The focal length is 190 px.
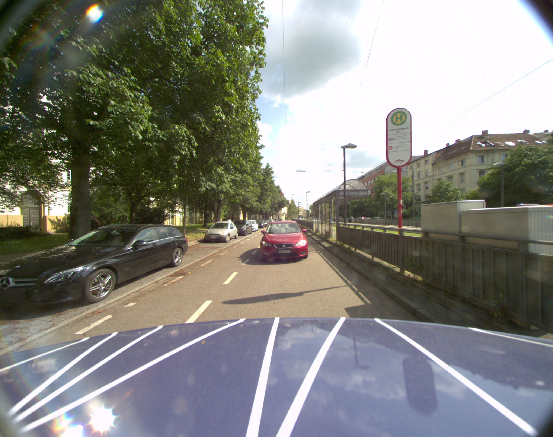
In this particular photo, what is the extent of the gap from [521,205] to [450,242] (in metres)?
30.9

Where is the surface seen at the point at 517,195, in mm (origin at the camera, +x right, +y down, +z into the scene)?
(26438, -2705, 21359)

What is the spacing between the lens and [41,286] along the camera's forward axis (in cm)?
323

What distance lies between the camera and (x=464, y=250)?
269cm

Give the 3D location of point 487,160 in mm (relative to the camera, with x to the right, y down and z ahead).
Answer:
(44620, -12745, 41273)

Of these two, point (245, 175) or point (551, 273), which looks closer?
point (551, 273)

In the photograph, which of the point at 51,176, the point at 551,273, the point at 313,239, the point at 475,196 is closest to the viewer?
the point at 551,273

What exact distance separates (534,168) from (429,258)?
95.7 feet

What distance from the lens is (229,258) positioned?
8569 millimetres

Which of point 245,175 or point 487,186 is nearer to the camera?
point 245,175

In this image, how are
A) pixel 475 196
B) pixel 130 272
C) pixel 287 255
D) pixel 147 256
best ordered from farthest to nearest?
pixel 475 196 > pixel 287 255 > pixel 147 256 > pixel 130 272

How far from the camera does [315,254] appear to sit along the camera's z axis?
8548mm

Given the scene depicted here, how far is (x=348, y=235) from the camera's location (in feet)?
25.1

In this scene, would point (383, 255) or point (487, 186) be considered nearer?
point (383, 255)

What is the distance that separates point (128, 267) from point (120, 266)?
0.34 m

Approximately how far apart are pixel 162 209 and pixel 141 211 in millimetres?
4300

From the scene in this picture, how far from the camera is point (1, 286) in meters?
3.19

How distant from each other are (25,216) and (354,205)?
2995 inches

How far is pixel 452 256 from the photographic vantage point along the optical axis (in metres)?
2.84

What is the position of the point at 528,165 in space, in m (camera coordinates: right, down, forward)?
(25.66, -5.61, 19.87)

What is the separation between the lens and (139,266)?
15.9ft

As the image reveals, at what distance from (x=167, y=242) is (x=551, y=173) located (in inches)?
1294

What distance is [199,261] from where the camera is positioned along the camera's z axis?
26.5ft
